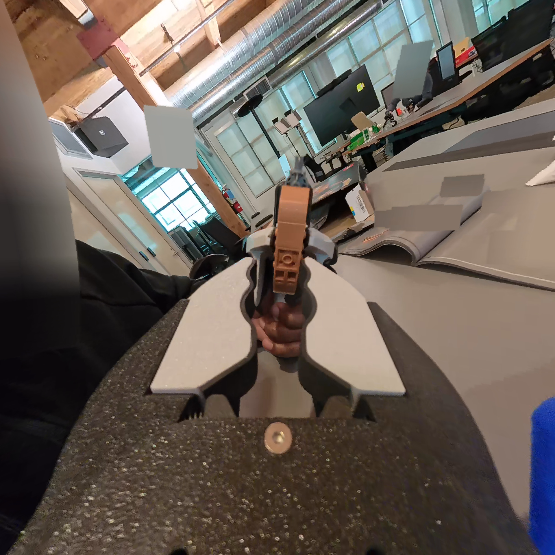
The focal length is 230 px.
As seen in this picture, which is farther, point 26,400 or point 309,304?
point 26,400

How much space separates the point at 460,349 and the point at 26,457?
1.014 ft

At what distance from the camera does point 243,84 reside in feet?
14.547

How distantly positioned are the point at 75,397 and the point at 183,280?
231 mm

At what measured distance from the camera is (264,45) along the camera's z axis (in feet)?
13.019

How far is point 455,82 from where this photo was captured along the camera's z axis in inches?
103.06

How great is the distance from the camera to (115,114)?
11.770 feet

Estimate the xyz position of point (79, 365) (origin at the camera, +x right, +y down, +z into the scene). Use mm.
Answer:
(-180, 80, 211)

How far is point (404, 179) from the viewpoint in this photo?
0.543m

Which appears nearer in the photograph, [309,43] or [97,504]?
[97,504]

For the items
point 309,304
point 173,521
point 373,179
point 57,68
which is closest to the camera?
point 173,521

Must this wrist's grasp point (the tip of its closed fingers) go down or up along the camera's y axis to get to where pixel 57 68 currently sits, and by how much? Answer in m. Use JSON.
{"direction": "up", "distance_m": 2.158}

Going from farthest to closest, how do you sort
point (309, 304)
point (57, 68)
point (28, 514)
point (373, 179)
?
1. point (57, 68)
2. point (373, 179)
3. point (28, 514)
4. point (309, 304)

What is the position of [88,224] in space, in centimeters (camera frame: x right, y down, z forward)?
(-220.5, -61.4, 271.0)

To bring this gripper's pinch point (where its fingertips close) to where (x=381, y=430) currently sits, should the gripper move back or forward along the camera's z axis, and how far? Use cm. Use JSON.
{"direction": "back", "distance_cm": 9.3}

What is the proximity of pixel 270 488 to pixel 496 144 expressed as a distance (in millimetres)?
603

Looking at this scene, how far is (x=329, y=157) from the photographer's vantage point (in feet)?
14.006

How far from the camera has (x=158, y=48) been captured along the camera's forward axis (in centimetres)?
355.0

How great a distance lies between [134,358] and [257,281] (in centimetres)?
11.8

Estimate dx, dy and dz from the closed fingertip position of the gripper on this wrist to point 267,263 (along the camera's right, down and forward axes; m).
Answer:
(-0.008, -0.002, 0.049)

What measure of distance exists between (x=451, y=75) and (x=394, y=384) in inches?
149.39

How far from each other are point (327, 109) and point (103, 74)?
388.0 cm

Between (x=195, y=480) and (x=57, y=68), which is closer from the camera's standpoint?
(x=195, y=480)

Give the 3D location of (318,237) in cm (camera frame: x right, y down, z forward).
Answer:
(2.7, -2.7, 15.4)

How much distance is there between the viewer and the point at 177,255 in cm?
426.8

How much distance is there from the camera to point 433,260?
0.241 m

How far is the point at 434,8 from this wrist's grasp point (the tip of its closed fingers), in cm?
822.7
